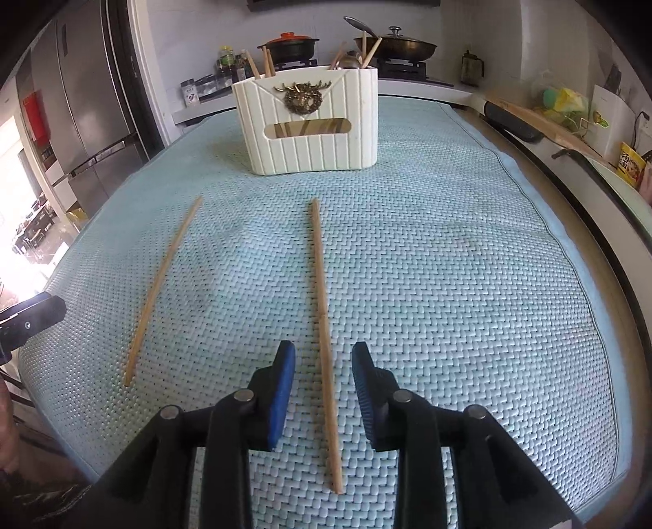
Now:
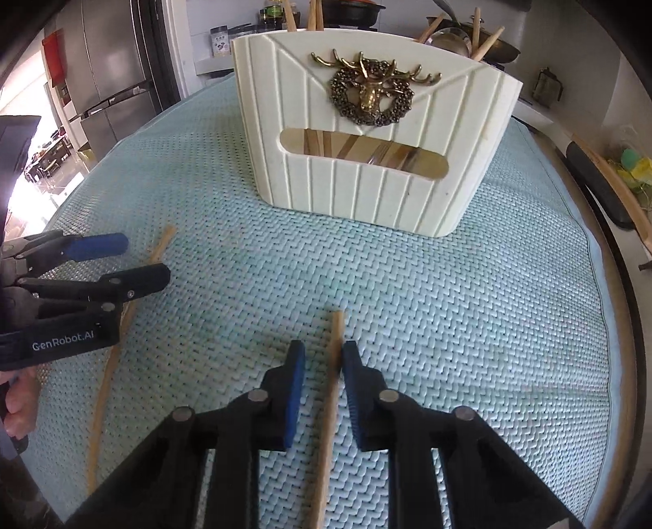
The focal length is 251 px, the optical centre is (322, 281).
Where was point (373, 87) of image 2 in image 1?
[303, 96]
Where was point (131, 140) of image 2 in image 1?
[140, 173]
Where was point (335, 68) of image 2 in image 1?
[285, 91]
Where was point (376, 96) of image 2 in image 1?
[305, 99]
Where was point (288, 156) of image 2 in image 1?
[270, 141]
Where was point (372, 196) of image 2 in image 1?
[318, 152]
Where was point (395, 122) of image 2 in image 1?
[317, 109]
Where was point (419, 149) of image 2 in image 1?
[334, 119]
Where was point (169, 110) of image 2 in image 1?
[164, 151]
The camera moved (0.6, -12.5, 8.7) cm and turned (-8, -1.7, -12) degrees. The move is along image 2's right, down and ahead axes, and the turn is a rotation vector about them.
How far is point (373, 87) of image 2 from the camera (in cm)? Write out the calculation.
In image 1: (303, 96)
Lens distortion: too large to triangulate
Depth by eye ≈ 8.5 cm
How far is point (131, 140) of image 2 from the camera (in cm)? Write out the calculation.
In image 1: (140, 173)
Lens distortion: too large to triangulate
Depth by eye ≈ 28.8 cm
